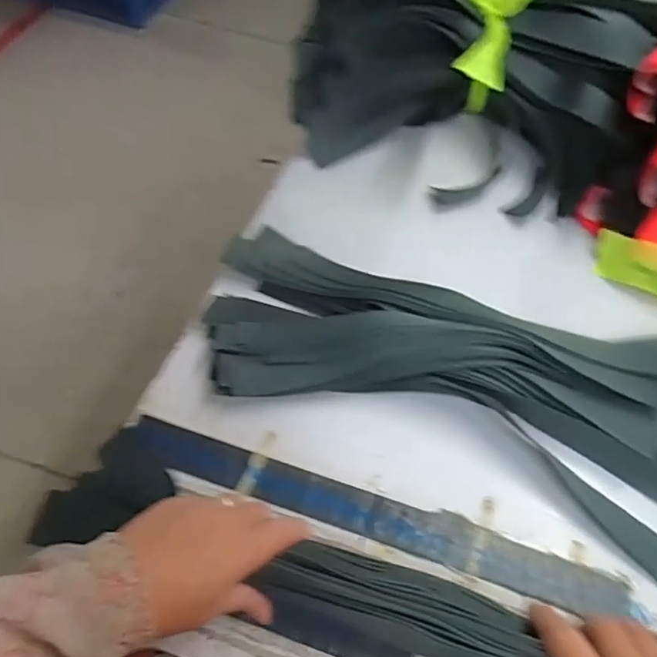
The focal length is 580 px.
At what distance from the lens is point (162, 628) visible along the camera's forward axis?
0.323 m

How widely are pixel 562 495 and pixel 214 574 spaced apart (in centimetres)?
31.6

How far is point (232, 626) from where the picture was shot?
17.06 inches

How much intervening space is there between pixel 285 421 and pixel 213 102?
1945mm

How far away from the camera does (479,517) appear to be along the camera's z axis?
0.486 metres

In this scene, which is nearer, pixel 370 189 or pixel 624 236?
pixel 624 236

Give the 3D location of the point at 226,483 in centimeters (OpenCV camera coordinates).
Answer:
(-8.8, 13.5, 49.4)

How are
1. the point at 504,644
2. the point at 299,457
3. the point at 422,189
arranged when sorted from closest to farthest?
the point at 504,644
the point at 299,457
the point at 422,189

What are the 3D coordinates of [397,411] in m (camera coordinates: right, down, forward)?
(0.065, 0.079, 0.531)

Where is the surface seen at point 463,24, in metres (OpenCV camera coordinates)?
(0.158, -0.347, 0.697)

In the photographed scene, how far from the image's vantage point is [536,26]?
2.301ft

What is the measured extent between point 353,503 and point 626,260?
0.400 m

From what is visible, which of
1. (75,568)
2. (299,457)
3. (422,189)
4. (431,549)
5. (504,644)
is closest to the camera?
(75,568)

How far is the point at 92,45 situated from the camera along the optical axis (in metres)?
1.820

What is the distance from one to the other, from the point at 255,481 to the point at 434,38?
1.796 ft

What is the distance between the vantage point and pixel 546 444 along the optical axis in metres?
0.517

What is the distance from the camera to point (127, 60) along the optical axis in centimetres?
193.6

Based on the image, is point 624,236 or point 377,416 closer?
point 377,416

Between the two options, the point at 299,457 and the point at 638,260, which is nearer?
the point at 299,457

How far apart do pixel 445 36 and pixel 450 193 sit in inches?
6.88

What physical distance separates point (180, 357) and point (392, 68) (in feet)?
1.400

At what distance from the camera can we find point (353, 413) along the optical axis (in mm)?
529

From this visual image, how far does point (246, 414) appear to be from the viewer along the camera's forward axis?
52.7cm
